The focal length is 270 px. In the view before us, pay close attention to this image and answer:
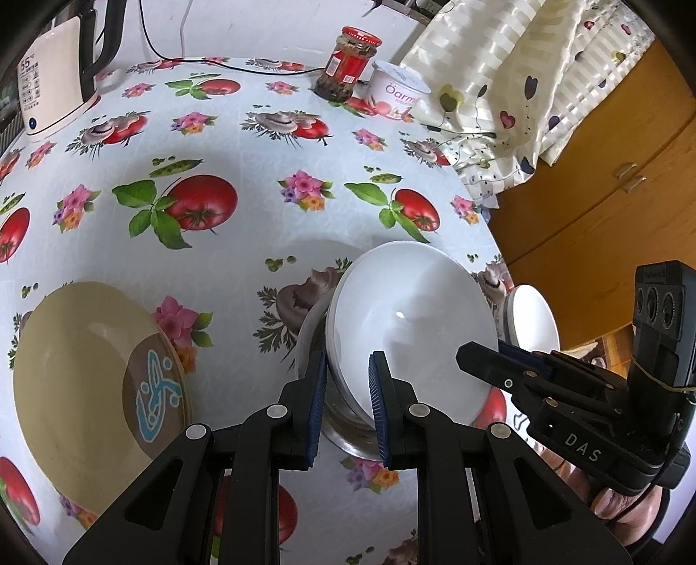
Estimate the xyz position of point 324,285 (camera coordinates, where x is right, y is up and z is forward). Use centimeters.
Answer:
(-1.8, 0.5, 21.9)

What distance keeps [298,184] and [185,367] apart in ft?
0.650

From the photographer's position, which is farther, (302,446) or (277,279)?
(277,279)

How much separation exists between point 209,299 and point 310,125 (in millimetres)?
269

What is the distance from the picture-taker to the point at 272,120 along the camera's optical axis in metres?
0.284

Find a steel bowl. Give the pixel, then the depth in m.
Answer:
(348,435), 0.143 m

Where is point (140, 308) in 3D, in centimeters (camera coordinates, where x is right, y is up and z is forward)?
(-12.2, -1.0, 12.5)

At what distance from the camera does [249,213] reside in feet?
0.714

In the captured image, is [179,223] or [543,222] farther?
[543,222]

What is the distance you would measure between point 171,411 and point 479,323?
7.65 inches

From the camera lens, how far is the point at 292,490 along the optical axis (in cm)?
14.6

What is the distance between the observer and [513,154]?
500mm

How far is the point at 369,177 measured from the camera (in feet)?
0.995

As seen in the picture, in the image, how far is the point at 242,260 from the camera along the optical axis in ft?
0.652

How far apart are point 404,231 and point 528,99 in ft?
1.736

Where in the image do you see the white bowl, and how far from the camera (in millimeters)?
(413,330), 176 millimeters

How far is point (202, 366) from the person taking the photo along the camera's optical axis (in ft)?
0.516

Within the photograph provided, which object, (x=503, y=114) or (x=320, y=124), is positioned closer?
(x=320, y=124)

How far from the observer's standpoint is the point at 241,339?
0.176m

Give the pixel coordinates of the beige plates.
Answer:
(87,391)

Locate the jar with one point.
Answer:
(348, 65)
